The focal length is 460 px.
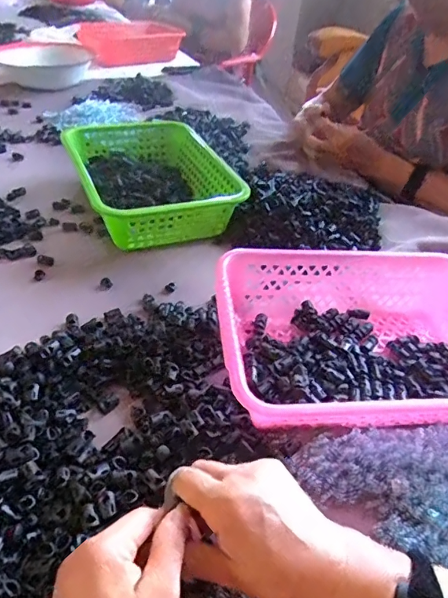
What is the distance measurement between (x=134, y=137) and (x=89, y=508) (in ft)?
2.16

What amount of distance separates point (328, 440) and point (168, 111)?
0.91 metres

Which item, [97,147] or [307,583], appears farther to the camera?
[97,147]

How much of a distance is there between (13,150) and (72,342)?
548mm

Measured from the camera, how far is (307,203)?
70.7 cm

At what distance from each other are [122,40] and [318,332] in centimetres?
135.0

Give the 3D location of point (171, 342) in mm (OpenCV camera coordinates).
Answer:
(-57, 47, 499)

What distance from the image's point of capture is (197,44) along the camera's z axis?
1865 millimetres

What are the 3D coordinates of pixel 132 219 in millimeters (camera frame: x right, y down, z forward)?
(-122, -106, 612)

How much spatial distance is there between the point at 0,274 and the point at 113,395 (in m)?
0.26

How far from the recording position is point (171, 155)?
83.7cm

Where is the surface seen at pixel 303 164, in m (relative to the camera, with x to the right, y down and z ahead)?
(0.167, -0.285, 0.974)

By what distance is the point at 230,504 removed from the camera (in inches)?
11.48

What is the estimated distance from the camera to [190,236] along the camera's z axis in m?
0.68

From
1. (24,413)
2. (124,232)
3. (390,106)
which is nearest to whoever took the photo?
(24,413)

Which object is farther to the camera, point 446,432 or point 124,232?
point 124,232

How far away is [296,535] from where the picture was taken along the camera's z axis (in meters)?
0.29

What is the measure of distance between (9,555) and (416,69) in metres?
1.06

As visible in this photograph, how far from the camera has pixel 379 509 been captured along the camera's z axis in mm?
388

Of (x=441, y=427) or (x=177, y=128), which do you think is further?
(x=177, y=128)

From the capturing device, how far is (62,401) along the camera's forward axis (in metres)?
0.44

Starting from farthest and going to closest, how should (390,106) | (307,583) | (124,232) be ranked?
(390,106), (124,232), (307,583)

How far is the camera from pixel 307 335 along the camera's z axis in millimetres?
523
